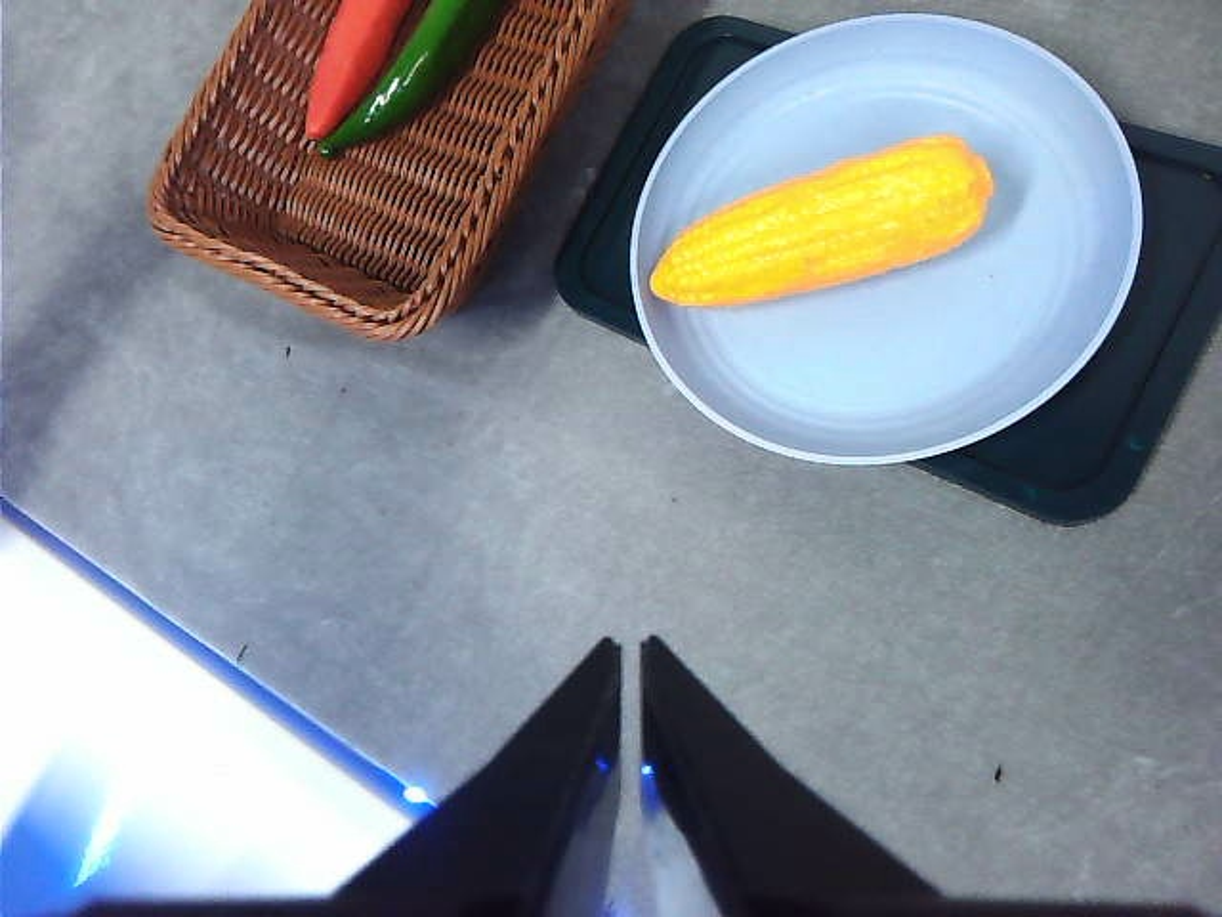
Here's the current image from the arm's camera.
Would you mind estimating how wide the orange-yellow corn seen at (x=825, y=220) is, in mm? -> around 44 mm
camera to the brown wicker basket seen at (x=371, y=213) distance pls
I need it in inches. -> around 17.7 in
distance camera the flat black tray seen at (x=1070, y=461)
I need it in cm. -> around 33.0 cm
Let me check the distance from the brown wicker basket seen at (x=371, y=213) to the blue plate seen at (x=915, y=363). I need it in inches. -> around 11.2 in
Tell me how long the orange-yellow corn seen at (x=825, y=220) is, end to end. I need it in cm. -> around 13.7 cm
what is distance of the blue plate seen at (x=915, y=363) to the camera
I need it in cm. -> around 35.3 cm
